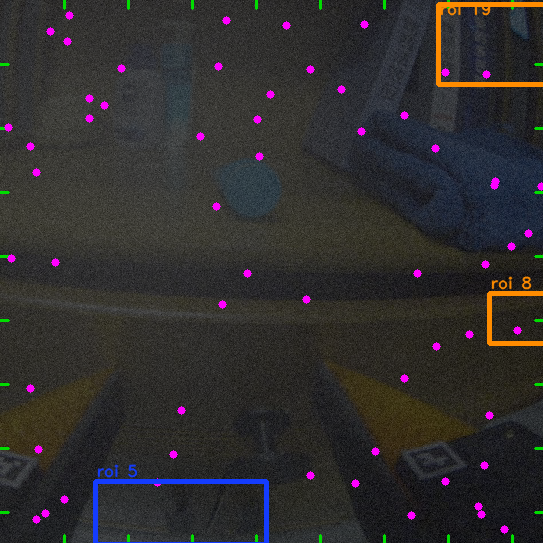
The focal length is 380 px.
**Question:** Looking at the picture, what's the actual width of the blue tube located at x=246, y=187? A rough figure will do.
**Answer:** 34mm

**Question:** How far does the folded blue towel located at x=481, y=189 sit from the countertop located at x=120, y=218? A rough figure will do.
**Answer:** 199mm

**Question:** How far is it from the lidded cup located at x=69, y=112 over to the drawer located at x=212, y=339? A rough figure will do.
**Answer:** Just about 362mm.

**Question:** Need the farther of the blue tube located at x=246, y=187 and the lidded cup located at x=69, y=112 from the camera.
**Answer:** The more distant is the lidded cup.

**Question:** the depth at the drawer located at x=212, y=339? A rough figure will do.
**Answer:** Its depth is about 137mm.

